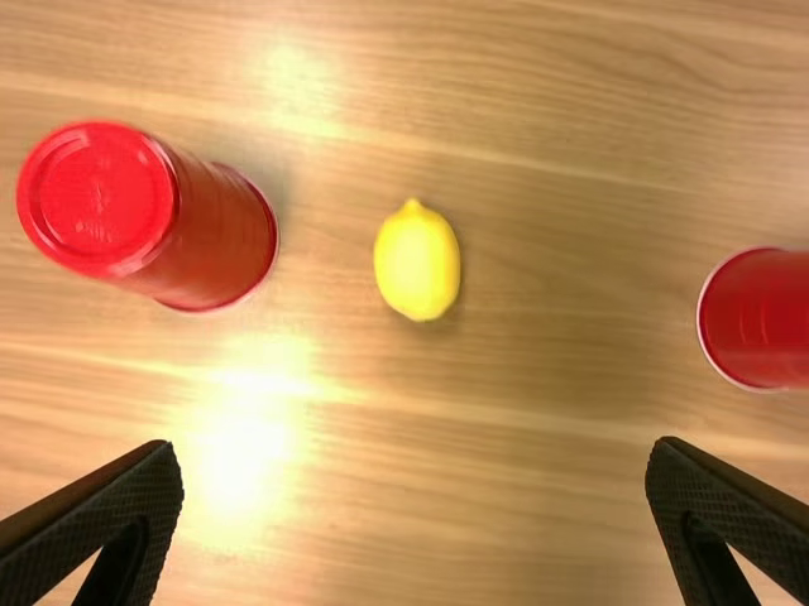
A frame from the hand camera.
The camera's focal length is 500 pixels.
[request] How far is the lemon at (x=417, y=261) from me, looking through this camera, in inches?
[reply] Its depth is about 10.5 inches.
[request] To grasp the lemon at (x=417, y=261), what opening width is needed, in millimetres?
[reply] My estimate is 49 millimetres.
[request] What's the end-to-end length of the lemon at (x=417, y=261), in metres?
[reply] Best guess, 0.068 metres.
